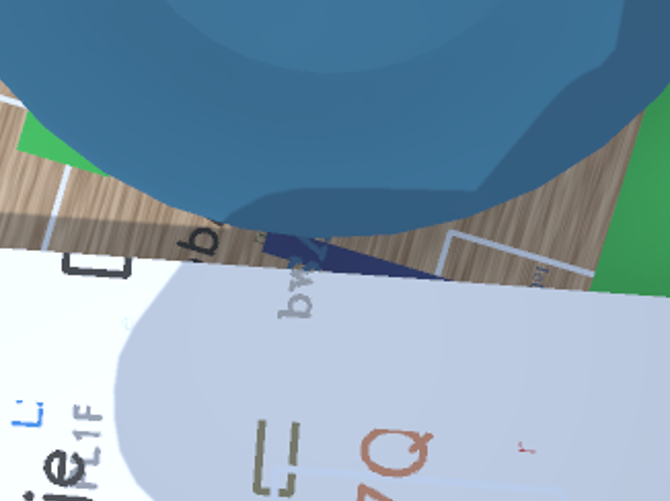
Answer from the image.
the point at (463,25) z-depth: 232 millimeters
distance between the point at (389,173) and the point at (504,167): 28 millimeters
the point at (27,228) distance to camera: 227 millimeters
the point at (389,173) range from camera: 215 millimeters
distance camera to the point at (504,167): 213 millimeters
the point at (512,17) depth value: 230 millimeters
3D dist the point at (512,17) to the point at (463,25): 12 millimeters
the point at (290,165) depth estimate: 216 millimeters
